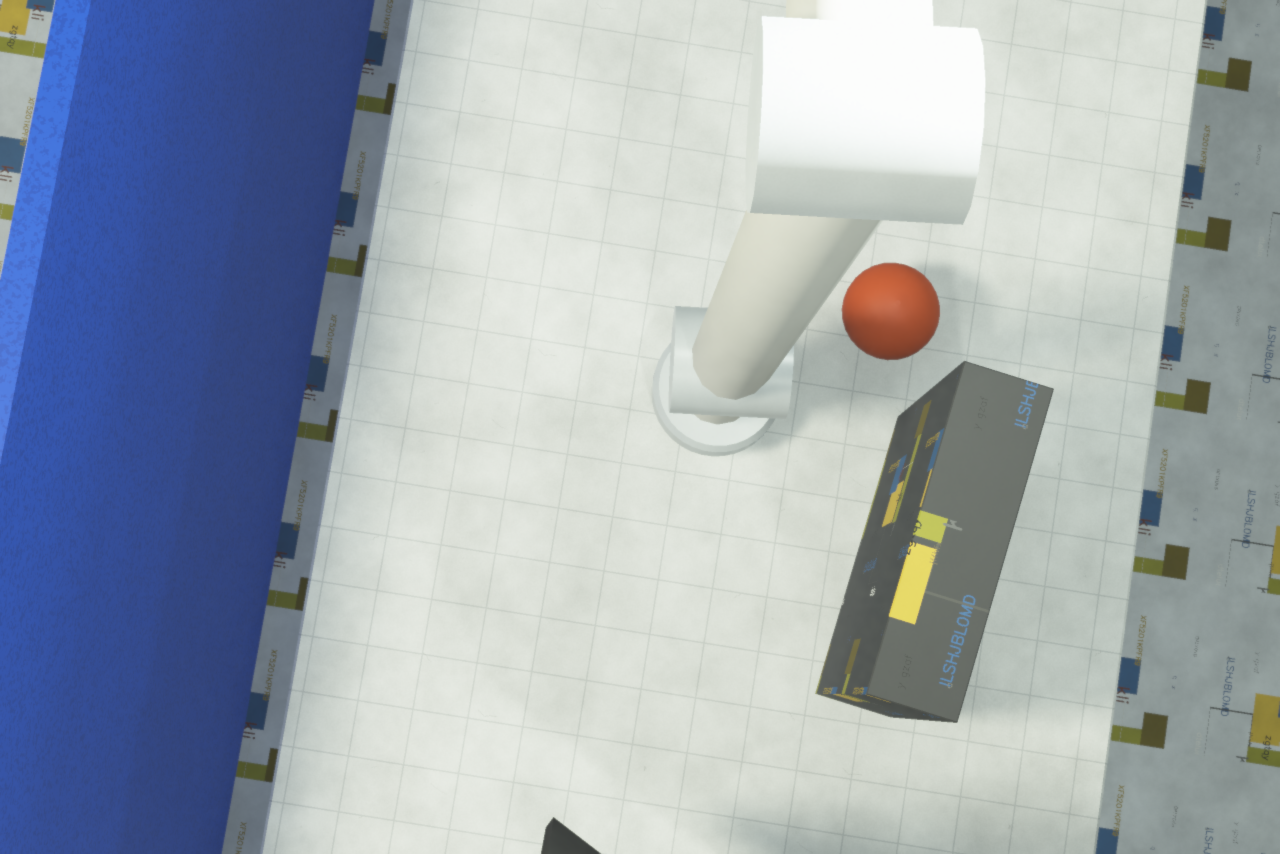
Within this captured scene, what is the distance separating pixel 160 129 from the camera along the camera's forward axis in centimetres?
149.7

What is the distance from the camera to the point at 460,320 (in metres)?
1.53

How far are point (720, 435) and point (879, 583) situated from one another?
196 mm

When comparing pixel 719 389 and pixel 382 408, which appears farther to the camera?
pixel 382 408

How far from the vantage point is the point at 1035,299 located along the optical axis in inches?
60.72

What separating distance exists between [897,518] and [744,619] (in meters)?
0.20

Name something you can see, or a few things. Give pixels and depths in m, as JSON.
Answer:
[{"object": "box", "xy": [935, 546], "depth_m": 1.256}]

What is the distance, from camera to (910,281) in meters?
1.48

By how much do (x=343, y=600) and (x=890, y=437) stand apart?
1.287ft

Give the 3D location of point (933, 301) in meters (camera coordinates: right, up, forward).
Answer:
(0.198, 0.085, 1.485)

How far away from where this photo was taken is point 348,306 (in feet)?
7.86

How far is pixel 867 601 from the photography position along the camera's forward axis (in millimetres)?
1371

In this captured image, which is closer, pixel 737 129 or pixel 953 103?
pixel 953 103

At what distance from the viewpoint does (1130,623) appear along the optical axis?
2.38 m

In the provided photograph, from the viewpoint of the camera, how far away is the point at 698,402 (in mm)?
1363

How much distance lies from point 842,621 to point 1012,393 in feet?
0.88

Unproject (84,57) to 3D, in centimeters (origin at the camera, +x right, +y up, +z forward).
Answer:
(-32.1, 21.3, 127.4)

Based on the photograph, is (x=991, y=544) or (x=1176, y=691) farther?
(x=1176, y=691)
